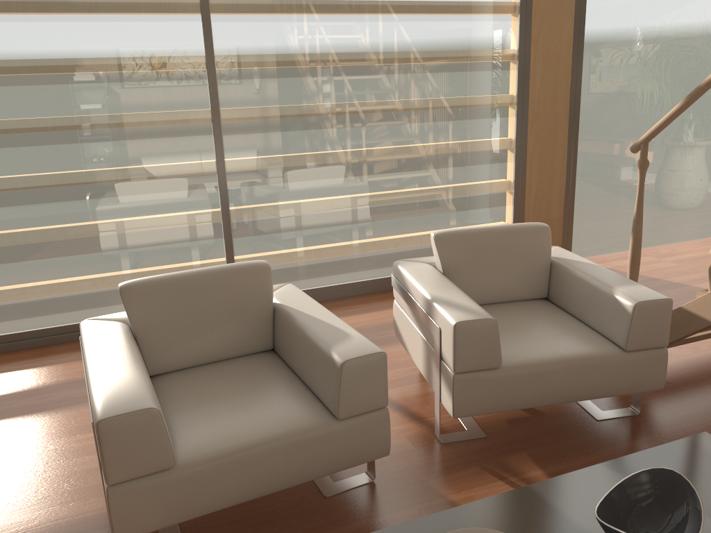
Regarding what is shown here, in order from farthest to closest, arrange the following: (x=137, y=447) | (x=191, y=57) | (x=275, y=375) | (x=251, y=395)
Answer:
(x=191, y=57) > (x=275, y=375) > (x=251, y=395) > (x=137, y=447)

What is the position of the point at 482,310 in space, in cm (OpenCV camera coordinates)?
(47, 16, 230)

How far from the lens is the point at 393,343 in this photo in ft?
11.4

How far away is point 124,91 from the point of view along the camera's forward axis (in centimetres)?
348

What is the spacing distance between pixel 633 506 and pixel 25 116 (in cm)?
338

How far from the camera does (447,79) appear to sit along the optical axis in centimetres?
414

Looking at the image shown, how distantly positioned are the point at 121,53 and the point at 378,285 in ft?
7.14

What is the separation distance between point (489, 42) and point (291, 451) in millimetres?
3290

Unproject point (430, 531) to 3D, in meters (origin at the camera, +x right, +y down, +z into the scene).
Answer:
(0.19, 0.68, 1.57)

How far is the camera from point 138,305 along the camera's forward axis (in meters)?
2.25

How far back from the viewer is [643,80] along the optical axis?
15.6 ft

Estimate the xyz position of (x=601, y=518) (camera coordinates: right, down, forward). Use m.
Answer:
(0.59, 0.61, 1.49)

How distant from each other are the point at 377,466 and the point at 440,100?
2660mm

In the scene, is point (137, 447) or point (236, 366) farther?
point (236, 366)

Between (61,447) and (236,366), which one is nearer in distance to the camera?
(236,366)

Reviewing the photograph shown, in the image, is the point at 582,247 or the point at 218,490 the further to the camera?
the point at 582,247

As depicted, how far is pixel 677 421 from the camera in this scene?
8.45ft

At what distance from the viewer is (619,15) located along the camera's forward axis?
4.52 meters

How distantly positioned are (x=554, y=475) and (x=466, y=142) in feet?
8.63

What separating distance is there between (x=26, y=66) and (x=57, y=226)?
872 millimetres

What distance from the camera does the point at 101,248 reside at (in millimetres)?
3646

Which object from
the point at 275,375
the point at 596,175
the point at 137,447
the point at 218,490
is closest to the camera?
the point at 137,447

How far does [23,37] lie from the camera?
128 inches
